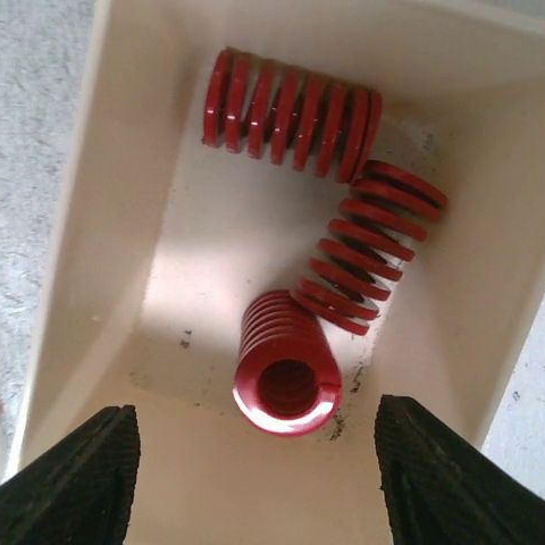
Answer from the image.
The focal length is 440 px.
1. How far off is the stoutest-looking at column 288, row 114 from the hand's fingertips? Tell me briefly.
approx 3.4 in
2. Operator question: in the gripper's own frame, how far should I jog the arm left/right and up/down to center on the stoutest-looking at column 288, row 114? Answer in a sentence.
Move 0.4 in right and 2.2 in up.
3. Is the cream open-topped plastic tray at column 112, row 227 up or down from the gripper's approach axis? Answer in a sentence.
Shift up.
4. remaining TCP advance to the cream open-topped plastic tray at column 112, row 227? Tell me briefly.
1.8 in.
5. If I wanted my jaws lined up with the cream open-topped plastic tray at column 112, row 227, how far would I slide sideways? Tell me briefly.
From here, 1.5 in left.
